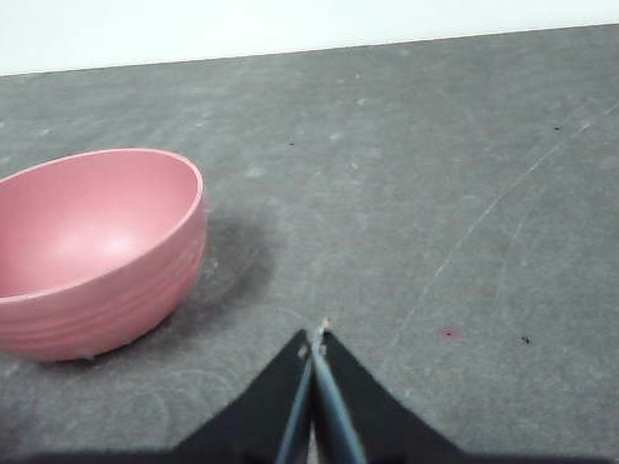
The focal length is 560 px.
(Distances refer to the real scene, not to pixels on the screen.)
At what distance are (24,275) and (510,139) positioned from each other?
37.6 cm

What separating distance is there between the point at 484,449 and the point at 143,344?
0.618 feet

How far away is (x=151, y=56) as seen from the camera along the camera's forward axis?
807 millimetres

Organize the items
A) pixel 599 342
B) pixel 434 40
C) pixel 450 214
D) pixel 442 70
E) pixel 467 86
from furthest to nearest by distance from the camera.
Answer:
pixel 434 40 > pixel 442 70 > pixel 467 86 > pixel 450 214 > pixel 599 342

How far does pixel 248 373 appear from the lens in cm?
29.0

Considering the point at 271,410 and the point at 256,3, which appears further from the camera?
the point at 256,3

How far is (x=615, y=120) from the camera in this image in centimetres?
46.8

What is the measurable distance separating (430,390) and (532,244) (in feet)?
0.435

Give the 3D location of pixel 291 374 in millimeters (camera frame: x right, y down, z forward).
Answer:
(-3, 26, 104)

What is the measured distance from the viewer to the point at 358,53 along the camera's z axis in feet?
2.380

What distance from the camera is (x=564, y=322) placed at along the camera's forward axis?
290mm

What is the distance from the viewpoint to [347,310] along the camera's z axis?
0.320 meters

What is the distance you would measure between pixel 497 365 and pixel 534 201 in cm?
15.5

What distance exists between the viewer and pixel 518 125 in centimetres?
48.6

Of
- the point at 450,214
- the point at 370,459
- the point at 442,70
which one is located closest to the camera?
the point at 370,459

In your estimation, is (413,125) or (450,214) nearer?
(450,214)

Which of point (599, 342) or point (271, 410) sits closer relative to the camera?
point (271, 410)

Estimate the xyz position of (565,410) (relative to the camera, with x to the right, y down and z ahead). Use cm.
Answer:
(11.2, 7.8, 24.6)

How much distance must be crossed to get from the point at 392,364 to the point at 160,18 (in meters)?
0.657

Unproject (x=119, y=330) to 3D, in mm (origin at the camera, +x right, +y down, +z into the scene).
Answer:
(-95, 50, 284)

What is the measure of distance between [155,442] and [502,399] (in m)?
0.160

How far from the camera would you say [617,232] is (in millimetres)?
345

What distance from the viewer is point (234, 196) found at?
1.470ft
